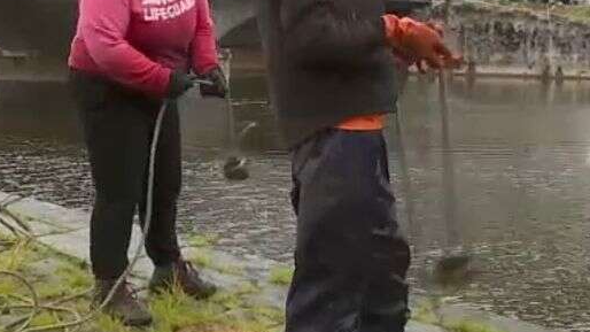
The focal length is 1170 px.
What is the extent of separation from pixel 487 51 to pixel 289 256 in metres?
38.4

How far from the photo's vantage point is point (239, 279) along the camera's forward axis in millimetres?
5975

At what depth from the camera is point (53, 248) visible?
629cm

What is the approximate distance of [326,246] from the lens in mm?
3595

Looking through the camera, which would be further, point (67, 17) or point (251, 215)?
point (67, 17)

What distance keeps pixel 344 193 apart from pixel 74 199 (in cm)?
1054

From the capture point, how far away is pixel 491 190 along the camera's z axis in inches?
599

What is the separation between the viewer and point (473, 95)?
36.0 meters

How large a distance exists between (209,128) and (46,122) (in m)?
3.81

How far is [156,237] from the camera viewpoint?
5420 mm

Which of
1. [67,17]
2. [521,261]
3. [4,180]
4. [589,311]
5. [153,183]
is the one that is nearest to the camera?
[153,183]

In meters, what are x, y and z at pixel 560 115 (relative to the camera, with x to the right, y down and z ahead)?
(6.57, -1.25, 28.83)

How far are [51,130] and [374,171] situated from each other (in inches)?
775

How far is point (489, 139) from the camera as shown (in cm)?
2231

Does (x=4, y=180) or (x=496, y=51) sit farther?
(x=496, y=51)

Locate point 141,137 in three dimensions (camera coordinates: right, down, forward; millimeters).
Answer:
(-663, -125, 5090)

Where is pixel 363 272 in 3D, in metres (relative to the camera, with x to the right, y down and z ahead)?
(0.21, 0.33, 3.66)

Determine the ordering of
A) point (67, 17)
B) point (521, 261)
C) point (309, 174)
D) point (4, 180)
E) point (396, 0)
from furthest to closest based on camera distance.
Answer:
point (396, 0)
point (67, 17)
point (4, 180)
point (521, 261)
point (309, 174)

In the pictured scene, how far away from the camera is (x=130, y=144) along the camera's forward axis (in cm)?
504

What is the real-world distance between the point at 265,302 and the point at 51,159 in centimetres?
1305

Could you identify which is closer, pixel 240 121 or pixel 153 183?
pixel 153 183

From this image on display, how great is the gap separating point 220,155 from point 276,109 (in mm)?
15025

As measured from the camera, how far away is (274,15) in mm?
3640
